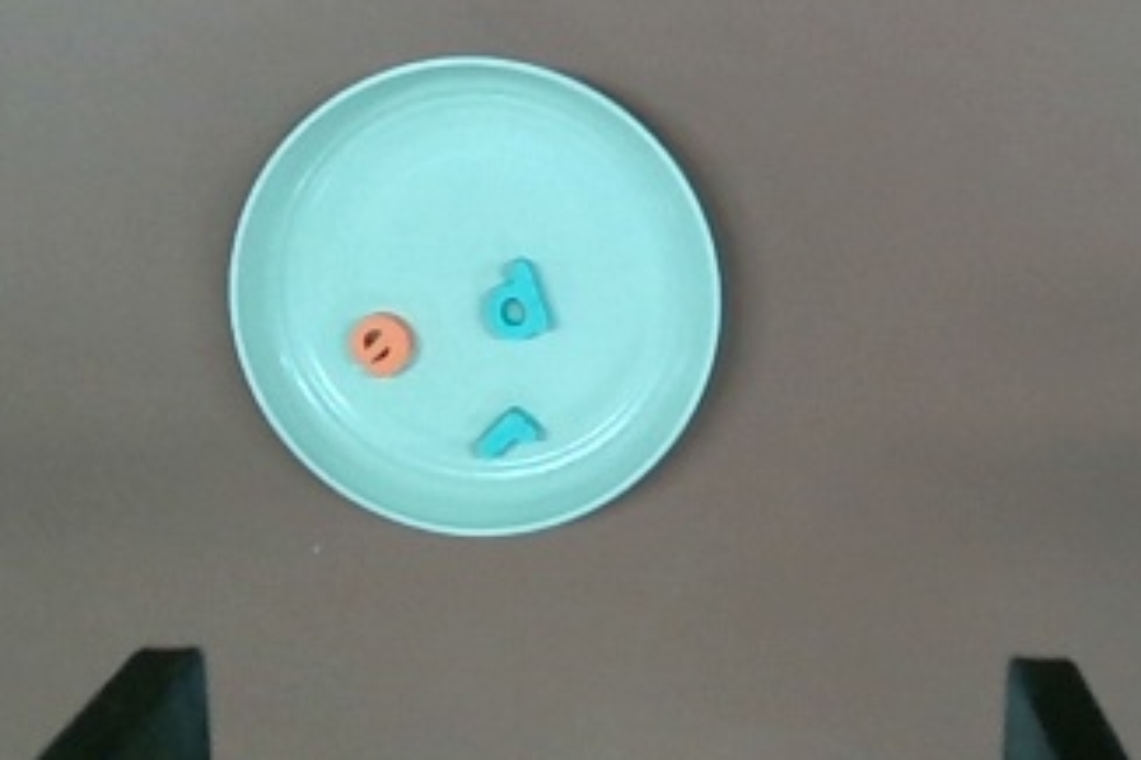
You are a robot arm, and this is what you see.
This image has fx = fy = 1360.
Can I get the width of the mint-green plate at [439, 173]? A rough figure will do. The span of the mint-green plate at [439, 173] from edge to edge is 20 cm.
